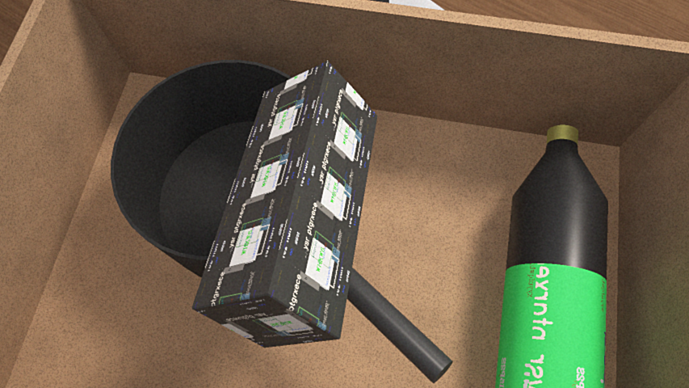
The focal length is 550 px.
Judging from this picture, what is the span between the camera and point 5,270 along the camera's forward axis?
0.50m

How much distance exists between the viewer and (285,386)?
1.724 ft

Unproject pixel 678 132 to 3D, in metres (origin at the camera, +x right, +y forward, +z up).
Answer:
(0.293, 0.481, 0.054)

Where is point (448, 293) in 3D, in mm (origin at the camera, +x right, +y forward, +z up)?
(106, 554, -101)

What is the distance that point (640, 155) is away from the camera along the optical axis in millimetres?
550

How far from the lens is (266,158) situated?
40.2cm

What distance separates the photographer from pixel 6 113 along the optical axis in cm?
47.3

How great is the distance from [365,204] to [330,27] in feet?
0.62

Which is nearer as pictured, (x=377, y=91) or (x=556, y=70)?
(x=556, y=70)

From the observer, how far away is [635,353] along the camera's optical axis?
49.1 centimetres

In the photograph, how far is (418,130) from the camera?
624 mm

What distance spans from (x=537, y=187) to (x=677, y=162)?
11.5cm

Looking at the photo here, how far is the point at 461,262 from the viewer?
0.57 m

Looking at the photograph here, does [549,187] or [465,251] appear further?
[465,251]

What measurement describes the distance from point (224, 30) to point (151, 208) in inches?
7.82

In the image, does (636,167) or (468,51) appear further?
(636,167)

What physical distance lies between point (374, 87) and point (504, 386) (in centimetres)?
32.4
